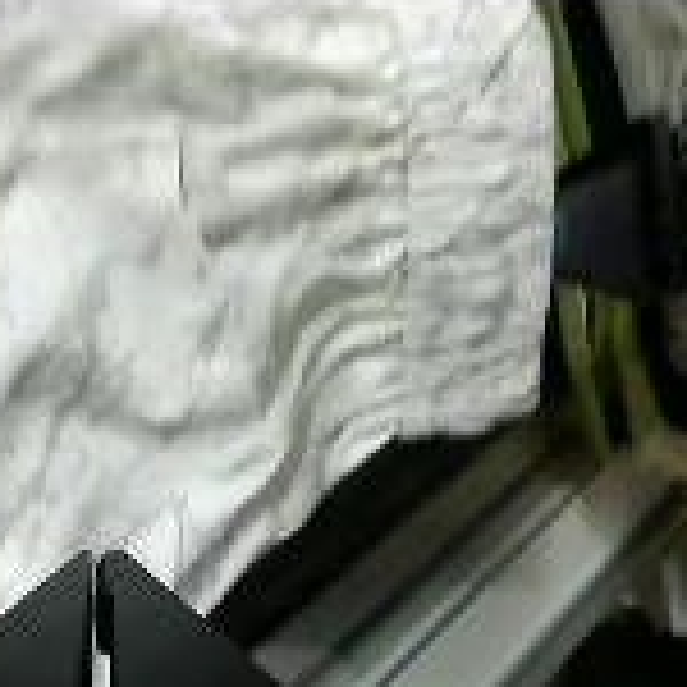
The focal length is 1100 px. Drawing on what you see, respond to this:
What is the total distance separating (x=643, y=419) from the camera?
601mm

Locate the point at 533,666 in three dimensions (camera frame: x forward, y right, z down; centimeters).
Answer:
(54.7, 9.4, 16.1)

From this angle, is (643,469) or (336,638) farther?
(643,469)

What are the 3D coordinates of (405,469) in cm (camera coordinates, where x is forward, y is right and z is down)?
(50.9, 2.8, 5.8)

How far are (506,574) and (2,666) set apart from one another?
0.458m

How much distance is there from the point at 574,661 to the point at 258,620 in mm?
192

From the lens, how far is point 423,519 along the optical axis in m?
0.516

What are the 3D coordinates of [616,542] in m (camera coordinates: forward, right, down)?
(0.625, 0.153, 0.112)

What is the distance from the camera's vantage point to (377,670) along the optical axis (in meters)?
0.482

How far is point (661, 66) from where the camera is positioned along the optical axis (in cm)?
58.7

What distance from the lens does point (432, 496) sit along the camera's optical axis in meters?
0.521

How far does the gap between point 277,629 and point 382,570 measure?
6.6 cm

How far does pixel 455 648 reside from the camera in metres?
0.519

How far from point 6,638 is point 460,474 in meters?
0.425

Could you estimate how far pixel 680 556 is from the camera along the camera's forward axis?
669 millimetres

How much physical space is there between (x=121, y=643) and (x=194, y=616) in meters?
0.012

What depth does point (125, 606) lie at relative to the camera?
0.442 feet

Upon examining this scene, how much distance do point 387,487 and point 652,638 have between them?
17.2 centimetres

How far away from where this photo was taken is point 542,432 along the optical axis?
58.4 centimetres
